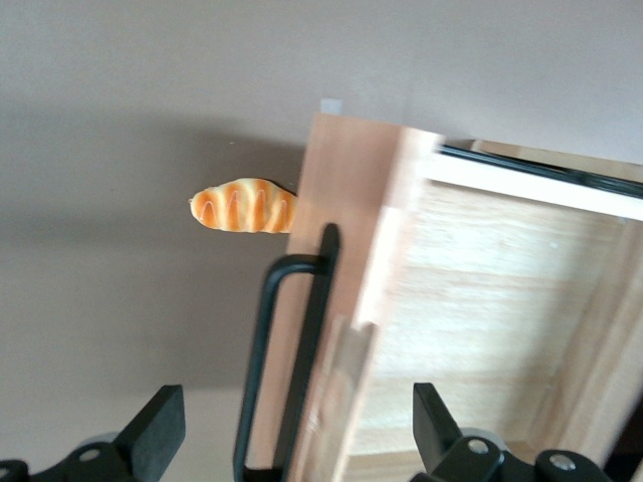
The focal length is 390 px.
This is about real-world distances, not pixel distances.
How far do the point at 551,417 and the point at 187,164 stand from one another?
466mm

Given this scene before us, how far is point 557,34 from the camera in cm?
49.9

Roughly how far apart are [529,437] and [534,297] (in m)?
0.176

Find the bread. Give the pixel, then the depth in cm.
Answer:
(245, 206), 42.6 cm

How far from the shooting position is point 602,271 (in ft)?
1.183

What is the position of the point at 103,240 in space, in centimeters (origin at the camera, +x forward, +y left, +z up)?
(43.1, 24.5, 0.7)

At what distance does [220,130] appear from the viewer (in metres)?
0.427

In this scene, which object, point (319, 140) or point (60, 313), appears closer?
point (319, 140)

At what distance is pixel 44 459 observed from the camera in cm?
49.9

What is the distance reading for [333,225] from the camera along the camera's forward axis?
0.214m

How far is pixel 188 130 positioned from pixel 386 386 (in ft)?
1.074

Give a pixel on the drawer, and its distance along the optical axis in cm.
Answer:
[346, 261], 19.6 cm

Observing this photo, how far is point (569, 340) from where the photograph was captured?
383 mm

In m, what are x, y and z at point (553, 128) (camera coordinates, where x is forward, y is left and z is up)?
(0.546, -0.322, 0.168)

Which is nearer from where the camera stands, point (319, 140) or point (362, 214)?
point (362, 214)

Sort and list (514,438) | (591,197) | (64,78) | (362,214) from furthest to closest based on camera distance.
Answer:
(514,438)
(64,78)
(591,197)
(362,214)

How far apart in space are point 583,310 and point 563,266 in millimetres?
63

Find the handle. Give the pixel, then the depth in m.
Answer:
(301, 391), 0.224 m

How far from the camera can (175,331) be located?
0.491 m

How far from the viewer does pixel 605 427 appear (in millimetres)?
343
